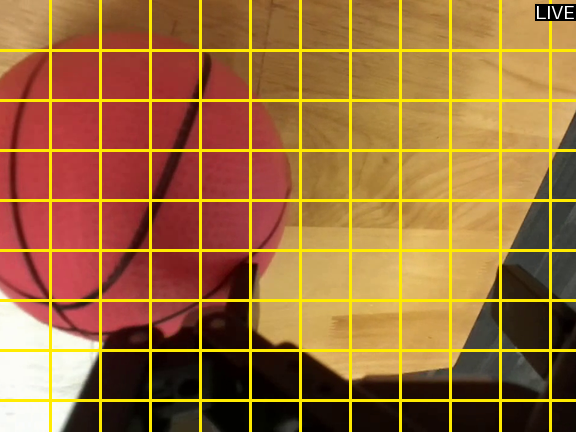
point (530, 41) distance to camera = 269 millimetres
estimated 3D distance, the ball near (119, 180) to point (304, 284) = 199 millimetres
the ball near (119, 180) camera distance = 128 millimetres
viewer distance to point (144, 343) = 105 millimetres
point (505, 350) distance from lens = 2034 millimetres
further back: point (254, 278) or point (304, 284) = point (304, 284)
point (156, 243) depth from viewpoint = 135 millimetres
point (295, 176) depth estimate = 265 millimetres
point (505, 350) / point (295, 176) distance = 2139 millimetres
